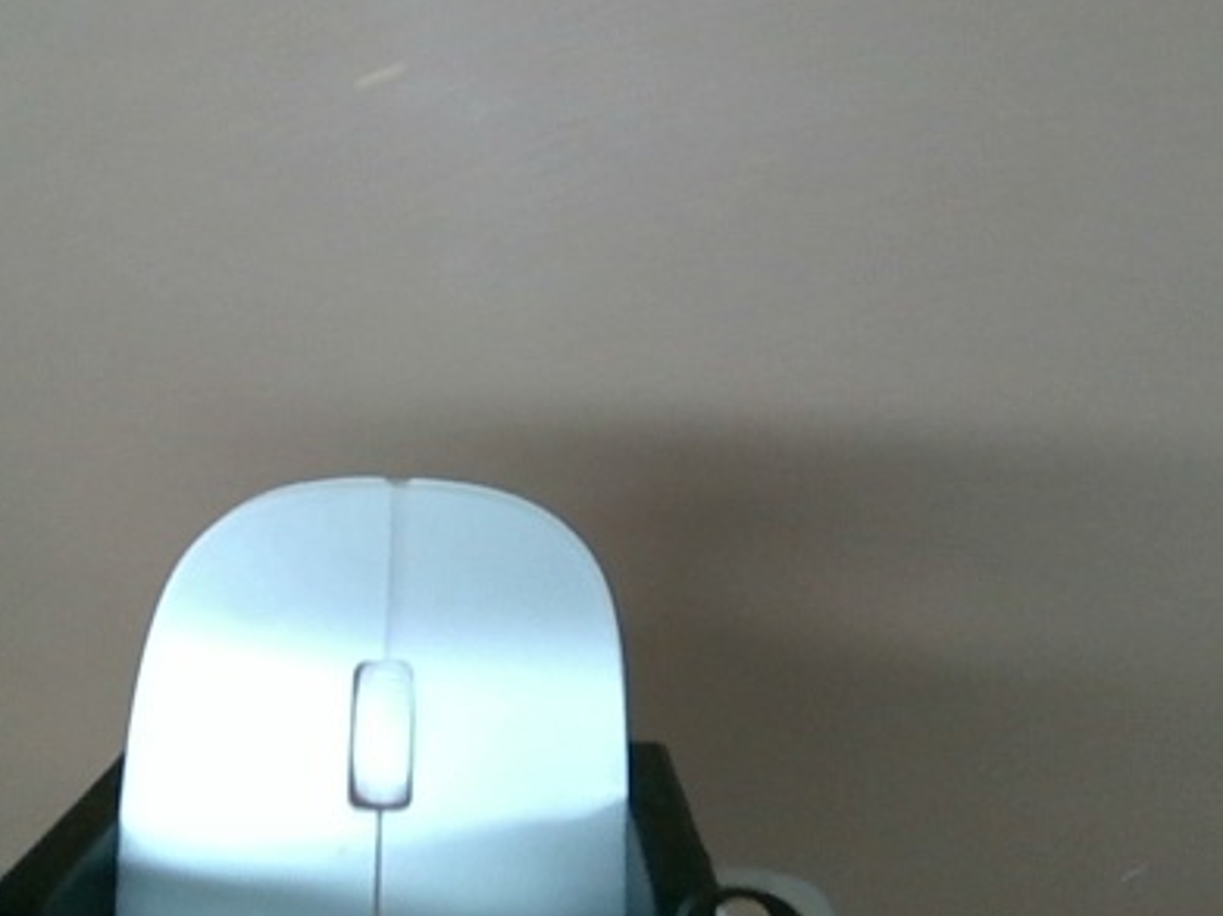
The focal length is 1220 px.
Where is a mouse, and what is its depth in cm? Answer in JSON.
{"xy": [373, 783], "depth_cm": 13.6}
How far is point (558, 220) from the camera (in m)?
0.303
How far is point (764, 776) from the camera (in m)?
0.309
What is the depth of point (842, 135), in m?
0.293
